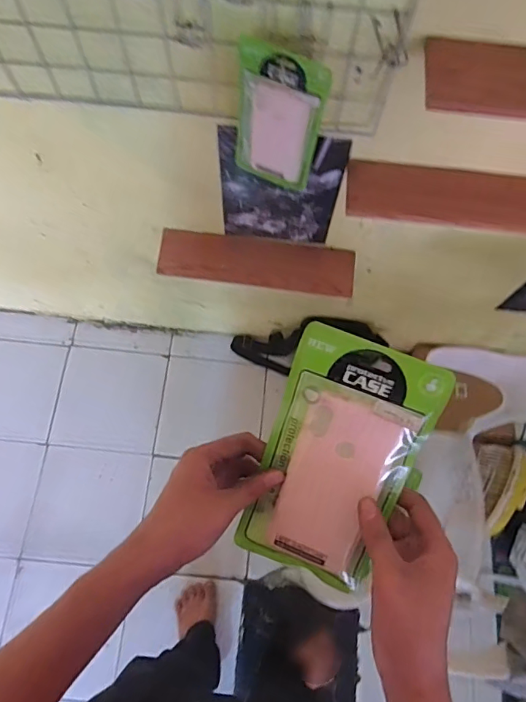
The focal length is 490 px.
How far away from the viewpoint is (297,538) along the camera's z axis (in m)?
0.41

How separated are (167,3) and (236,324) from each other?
87.2 centimetres

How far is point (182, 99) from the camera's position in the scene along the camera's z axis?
2.255 ft

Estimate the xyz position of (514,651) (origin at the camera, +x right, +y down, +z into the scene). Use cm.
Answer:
(35.2, 42.1, 68.6)

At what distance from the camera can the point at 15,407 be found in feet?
4.62

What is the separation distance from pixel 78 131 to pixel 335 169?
0.41 metres

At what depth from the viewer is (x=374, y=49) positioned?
0.60 m

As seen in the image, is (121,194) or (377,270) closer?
(121,194)

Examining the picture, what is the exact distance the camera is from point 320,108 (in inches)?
23.15

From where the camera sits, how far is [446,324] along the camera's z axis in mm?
1297

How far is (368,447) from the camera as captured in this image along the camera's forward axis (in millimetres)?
369

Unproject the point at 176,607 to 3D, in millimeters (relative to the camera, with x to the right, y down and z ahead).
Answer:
(-217, 647, 1235)

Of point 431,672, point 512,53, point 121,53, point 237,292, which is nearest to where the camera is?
point 431,672

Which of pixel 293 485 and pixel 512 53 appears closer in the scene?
pixel 293 485

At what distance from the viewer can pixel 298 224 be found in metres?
0.93

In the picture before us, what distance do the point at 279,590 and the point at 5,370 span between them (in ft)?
3.27

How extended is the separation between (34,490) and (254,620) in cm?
68.0

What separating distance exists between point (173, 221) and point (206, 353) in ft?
1.78

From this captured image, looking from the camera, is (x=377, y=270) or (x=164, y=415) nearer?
(x=377, y=270)

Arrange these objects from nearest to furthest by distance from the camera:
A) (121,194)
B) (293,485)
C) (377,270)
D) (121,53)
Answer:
(293,485), (121,53), (121,194), (377,270)

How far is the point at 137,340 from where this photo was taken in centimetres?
148.4

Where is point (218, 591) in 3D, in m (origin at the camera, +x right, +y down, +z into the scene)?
(-0.114, 0.616, 1.254)

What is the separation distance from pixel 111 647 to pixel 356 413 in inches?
45.61
